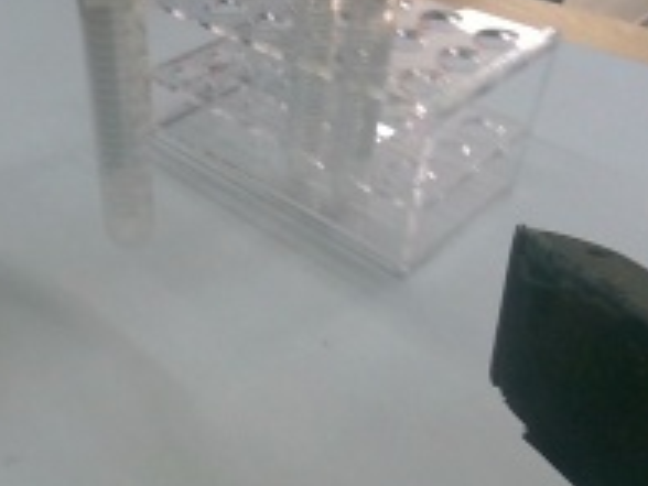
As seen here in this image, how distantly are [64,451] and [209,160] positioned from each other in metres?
0.168

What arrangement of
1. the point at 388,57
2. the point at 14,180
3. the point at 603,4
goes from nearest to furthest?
the point at 388,57 < the point at 14,180 < the point at 603,4

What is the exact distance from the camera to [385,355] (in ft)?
0.842

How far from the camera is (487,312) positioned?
278mm

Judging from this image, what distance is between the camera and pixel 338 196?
0.297 metres

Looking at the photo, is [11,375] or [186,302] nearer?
[11,375]

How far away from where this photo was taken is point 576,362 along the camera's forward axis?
9.2 centimetres

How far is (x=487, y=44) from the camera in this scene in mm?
287

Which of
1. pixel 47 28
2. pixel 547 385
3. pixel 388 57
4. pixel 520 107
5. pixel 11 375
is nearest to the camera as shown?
pixel 547 385

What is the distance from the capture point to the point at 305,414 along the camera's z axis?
232 millimetres

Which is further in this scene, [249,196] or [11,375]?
[249,196]

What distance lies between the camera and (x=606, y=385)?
0.288 feet

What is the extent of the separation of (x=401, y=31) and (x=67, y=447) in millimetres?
201

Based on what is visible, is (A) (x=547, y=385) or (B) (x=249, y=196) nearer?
(A) (x=547, y=385)

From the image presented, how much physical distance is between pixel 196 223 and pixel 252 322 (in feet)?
0.204

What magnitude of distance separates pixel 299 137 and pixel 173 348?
102mm

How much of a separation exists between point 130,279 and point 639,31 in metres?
0.402

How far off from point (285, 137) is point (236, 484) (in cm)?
14.6

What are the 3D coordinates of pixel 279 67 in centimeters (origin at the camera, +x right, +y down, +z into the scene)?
(-1.8, -6.8, 28.4)

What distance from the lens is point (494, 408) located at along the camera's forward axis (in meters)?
0.244

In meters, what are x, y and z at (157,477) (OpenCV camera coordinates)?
(-0.050, 0.071, 0.208)

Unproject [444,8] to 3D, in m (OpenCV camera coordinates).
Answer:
(0.047, -0.095, 0.312)

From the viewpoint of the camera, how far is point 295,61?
0.911ft
